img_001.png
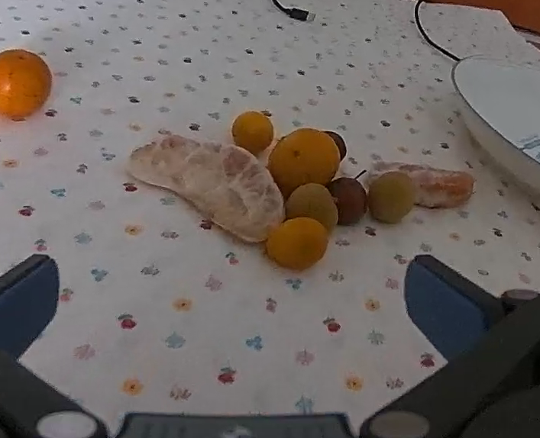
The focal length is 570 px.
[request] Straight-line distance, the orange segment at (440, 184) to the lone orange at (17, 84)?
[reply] About 0.252 m apart.
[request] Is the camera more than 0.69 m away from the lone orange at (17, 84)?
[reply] No.
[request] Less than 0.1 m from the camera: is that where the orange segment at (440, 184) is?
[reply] No.
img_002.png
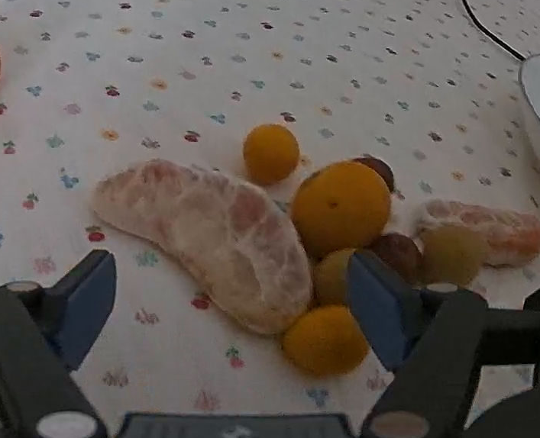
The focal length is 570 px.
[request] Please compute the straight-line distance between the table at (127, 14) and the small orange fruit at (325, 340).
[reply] Looks like 0.226 m.
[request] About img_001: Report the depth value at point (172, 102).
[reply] I'd say 0.363 m.
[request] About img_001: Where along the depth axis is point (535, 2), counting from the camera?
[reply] Its depth is about 0.846 m.
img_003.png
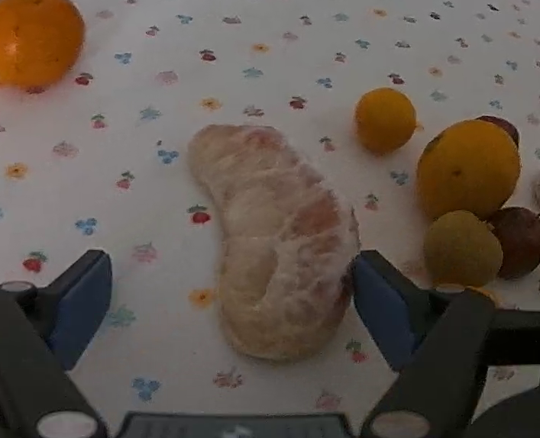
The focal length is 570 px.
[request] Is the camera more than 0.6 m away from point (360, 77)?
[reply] No.
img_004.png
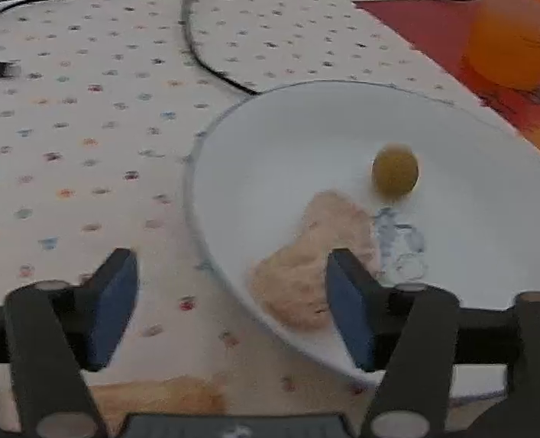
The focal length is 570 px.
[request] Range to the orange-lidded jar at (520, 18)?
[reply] It's roughly 0.414 m from the lens.
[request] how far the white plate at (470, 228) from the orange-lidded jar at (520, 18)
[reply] They're about 0.221 m apart.
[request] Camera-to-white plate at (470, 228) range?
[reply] Roughly 0.302 m.
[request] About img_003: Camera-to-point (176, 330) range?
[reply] It's 0.164 m away.
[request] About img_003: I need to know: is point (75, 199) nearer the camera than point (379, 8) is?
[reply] Yes.
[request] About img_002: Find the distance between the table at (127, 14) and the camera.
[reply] Maybe 0.309 m.
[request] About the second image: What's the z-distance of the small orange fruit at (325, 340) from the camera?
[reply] About 0.184 m.
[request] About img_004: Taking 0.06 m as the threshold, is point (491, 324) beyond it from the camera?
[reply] Yes.
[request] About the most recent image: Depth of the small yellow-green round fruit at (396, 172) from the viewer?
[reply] It's roughly 0.292 m from the lens.
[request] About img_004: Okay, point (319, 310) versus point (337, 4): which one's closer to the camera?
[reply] That would be point (319, 310).
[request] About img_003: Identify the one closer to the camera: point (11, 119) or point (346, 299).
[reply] Point (346, 299) is closest.
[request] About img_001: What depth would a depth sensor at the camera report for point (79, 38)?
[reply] Approximately 0.400 m.
